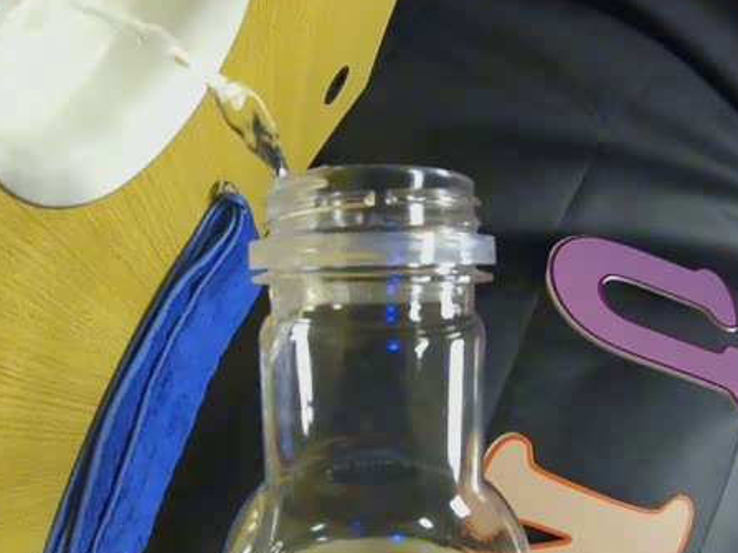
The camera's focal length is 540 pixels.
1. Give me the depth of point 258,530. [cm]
8.0 centimeters.
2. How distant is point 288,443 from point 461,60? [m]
0.604 meters.
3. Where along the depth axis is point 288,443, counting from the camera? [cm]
8.3 centimeters.
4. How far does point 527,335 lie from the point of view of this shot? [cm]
59.5 centimeters.
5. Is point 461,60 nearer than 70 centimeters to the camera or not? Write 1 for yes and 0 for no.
1
